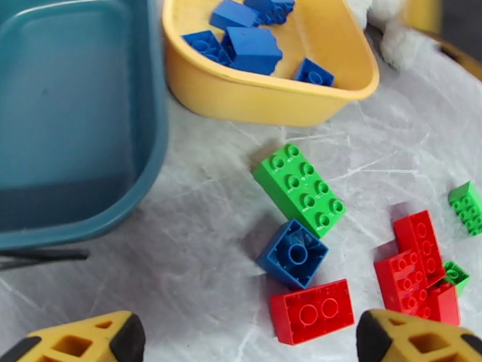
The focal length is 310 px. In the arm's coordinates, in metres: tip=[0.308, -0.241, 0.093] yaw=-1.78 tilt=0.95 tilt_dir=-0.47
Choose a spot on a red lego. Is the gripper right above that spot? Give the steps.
Red lego: pixel (311, 311)
Spot straight below the gripper: (205, 317)
Error right in the image ≈ 0.061 m
Error up in the image ≈ 0.004 m
Image right, in the arm's axes = (cos(yaw), sin(yaw)) = (cos(-1.78), sin(-1.78)) = (-0.208, -0.978)
Image up, in the arm's axes = (-sin(yaw), cos(yaw)) = (0.978, -0.208)
Move = error right · image right + error up · image up = 0.061 · (-0.208, -0.978) + 0.004 · (0.978, -0.208) = (-0.009, -0.060) m
Goal = tip + move = (0.308, -0.241) + (-0.009, -0.060) = (0.299, -0.301) m
Length of the move = √((-0.009)² + (-0.060)²) = 0.061 m
Lined up (within 0.02 m)? 0.061 ≥ 0.02, so no
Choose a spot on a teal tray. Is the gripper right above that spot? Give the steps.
Teal tray: pixel (57, 96)
Spot straight below the gripper: (205, 317)
Error right in the image ≈ -0.122 m
Error up in the image ≈ 0.133 m
Image right, in the arm's axes = (cos(yaw), sin(yaw)) = (cos(-1.78), sin(-1.78)) = (-0.208, -0.978)
Image up, in the arm's axes = (-sin(yaw), cos(yaw)) = (0.978, -0.208)
Move = error right · image right + error up · image up = -0.122 · (-0.208, -0.978) + 0.133 · (0.978, -0.208) = (0.155, 0.092) m
Goal = tip + move = (0.308, -0.241) + (0.155, 0.092) = (0.463, -0.149) m
Length of the move = √(0.155² + 0.092²) = 0.180 m
Lined up (within 0.02 m)? 0.180 ≥ 0.02, so no
